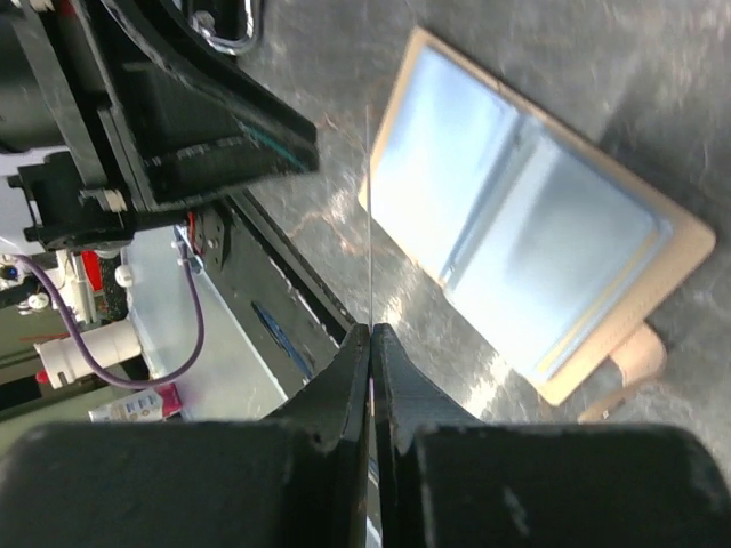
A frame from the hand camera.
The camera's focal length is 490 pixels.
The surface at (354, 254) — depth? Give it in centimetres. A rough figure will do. 33 centimetres
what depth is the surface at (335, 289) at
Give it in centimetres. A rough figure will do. 36 centimetres
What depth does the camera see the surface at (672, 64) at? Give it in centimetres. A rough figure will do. 16 centimetres
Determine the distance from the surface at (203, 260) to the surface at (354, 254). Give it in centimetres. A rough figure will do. 28 centimetres
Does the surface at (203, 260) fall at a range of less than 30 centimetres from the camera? nope
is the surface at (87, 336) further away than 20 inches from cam yep
